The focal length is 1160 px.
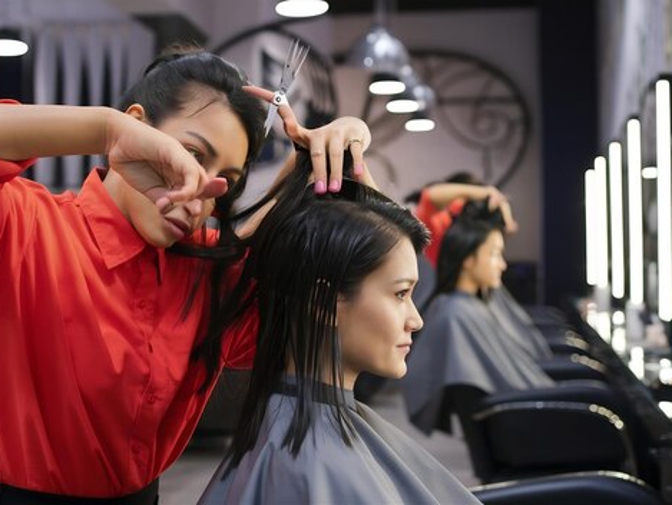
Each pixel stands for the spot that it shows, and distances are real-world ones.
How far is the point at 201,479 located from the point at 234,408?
2.74 feet

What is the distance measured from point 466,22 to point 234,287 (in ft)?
30.7

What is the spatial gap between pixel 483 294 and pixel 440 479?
2507 millimetres

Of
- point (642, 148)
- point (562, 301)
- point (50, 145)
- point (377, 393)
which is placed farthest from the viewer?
point (562, 301)

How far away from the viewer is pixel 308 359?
1309 mm

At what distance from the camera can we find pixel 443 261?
3868 mm

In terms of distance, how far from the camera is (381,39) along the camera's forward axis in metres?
6.92

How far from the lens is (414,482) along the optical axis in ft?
4.58

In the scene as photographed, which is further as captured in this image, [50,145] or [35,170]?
[35,170]

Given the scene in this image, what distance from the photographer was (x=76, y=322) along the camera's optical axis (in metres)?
1.26

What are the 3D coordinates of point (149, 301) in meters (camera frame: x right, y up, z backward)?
(-0.21, -0.06, -1.30)

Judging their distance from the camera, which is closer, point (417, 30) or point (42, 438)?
point (42, 438)

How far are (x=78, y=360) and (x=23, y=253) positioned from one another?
0.13 meters

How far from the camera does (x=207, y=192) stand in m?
1.01

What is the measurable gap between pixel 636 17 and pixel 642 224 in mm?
1884

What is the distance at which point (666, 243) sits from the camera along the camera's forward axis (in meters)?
3.53

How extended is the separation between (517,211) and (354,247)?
8.98m

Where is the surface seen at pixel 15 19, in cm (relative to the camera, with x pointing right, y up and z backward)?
(-186, 135, -670)

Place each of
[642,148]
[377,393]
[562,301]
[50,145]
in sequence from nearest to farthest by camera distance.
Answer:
1. [50,145]
2. [642,148]
3. [377,393]
4. [562,301]

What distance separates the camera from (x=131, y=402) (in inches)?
49.7

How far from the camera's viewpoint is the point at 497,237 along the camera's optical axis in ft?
12.6

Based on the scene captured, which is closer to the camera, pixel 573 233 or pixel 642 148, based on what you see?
pixel 642 148

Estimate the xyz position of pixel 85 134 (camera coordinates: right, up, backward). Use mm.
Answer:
(-222, 105, -1025)
